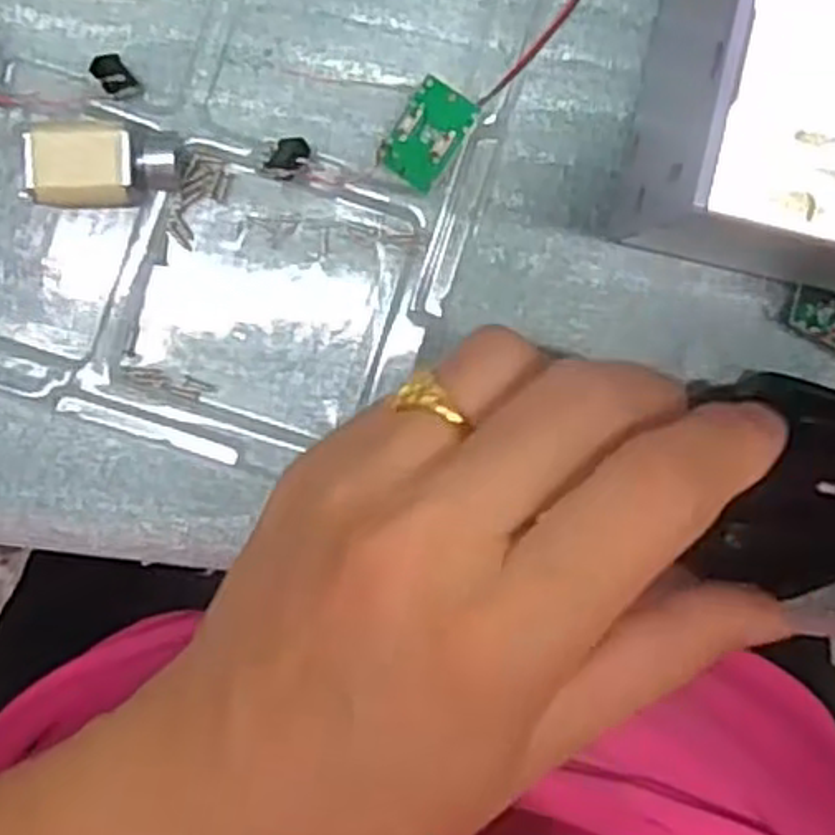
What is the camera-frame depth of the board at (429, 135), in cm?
25.8
